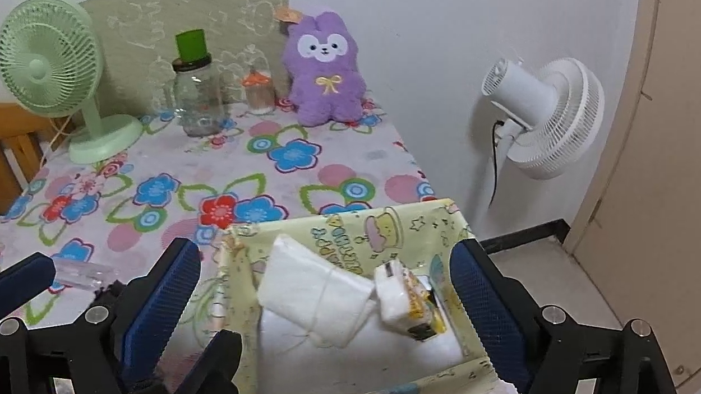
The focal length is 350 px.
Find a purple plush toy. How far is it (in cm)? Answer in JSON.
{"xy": [322, 51], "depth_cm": 59.6}
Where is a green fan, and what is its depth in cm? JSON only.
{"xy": [47, 46], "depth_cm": 38.3}
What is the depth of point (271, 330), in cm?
27.3
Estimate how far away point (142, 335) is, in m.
0.068
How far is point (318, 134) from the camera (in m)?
0.584
